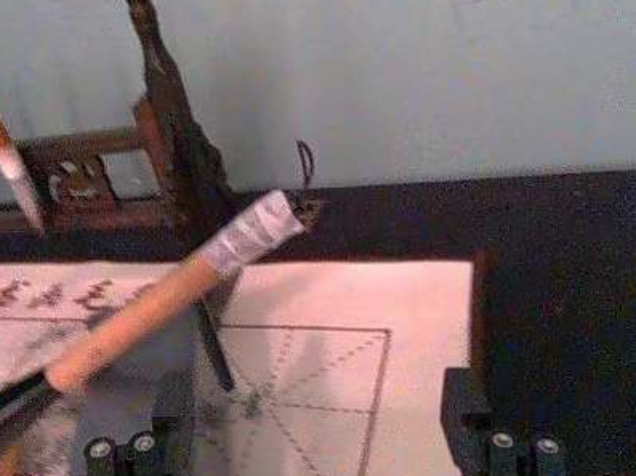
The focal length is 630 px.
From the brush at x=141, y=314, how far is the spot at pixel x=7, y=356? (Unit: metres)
about 0.189 m
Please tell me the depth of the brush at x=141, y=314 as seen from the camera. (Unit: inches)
about 8.4 in
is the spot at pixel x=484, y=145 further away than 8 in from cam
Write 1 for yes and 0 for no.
1
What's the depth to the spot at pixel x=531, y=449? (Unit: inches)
about 5.4 in
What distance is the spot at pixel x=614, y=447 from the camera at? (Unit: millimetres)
about 247 mm
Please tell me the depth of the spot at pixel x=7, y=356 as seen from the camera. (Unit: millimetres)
about 355 mm
